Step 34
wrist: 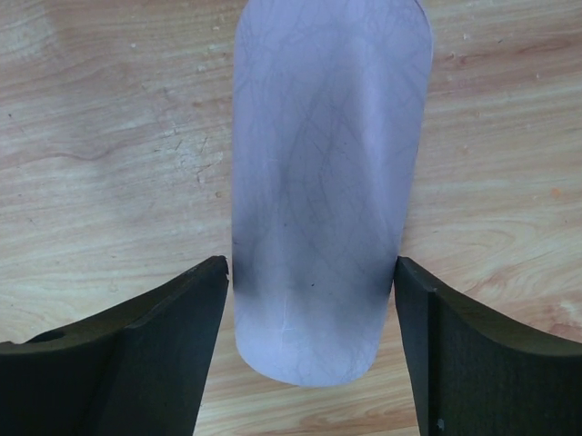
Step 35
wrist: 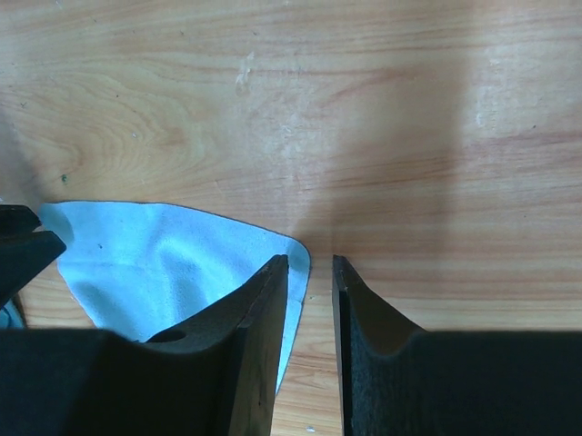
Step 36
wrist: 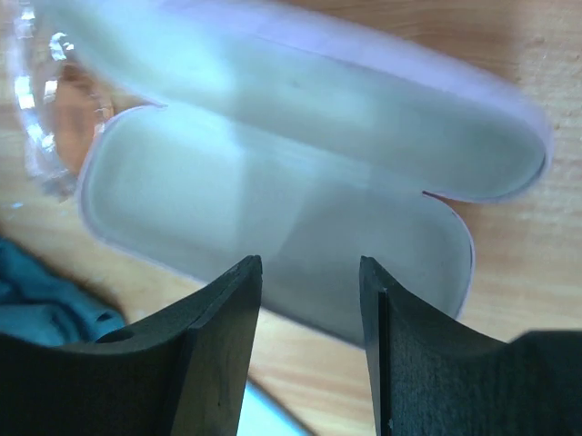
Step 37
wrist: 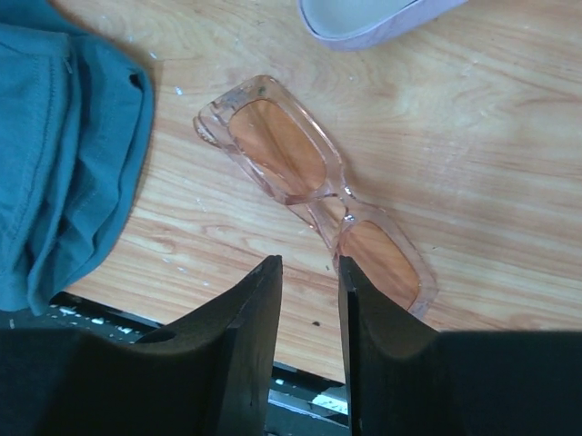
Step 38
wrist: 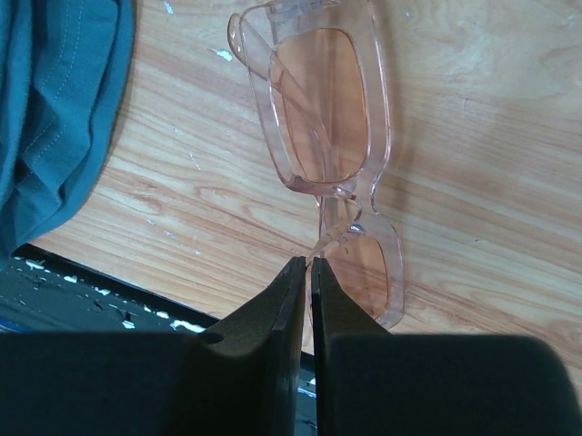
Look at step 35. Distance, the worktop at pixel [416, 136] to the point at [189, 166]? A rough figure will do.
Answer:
The straight-line distance between the worktop at pixel [416, 136] and the point at [189, 166] is 85 mm.
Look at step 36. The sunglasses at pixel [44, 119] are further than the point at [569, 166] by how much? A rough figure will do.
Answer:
The additional distance from the camera to the sunglasses at pixel [44, 119], beyond the point at [569, 166], is 90 mm.
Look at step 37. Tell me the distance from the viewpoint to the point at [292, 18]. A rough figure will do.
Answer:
Measured from the camera, the point at [292, 18] is 181 mm away.
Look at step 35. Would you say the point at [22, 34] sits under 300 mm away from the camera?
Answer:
Yes
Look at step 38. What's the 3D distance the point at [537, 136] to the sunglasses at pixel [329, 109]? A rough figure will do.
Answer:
The straight-line distance between the point at [537, 136] and the sunglasses at pixel [329, 109] is 79 mm.
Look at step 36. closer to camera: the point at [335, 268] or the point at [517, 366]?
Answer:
Between the point at [335, 268] and the point at [517, 366], the lens is nearest to the point at [517, 366].
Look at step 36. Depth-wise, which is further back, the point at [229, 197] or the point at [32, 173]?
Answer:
Comparing how far the point at [229, 197] and the point at [32, 173] are from the camera, the farther is the point at [32, 173].
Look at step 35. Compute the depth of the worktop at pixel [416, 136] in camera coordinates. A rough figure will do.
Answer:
The distance from the camera to the worktop at pixel [416, 136] is 121 mm.
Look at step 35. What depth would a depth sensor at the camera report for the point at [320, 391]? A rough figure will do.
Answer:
From the lens, the point at [320, 391] is about 184 mm away.
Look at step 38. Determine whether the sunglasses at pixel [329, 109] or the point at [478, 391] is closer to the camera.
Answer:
The sunglasses at pixel [329, 109] and the point at [478, 391] differ in depth, and the closer of them is the point at [478, 391].
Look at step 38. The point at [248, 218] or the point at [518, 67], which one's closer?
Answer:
From the camera's viewpoint, the closer of the point at [518, 67] and the point at [248, 218] is the point at [518, 67].
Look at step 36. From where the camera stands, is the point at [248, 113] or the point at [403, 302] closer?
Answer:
Of the point at [403, 302] and the point at [248, 113], the one nearer the lens is the point at [403, 302].
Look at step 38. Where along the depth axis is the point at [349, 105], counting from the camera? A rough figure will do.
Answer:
The point at [349, 105] sits 150 mm from the camera.
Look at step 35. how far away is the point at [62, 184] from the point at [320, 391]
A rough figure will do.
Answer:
The distance separating the point at [320, 391] and the point at [62, 184] is roughly 149 mm.
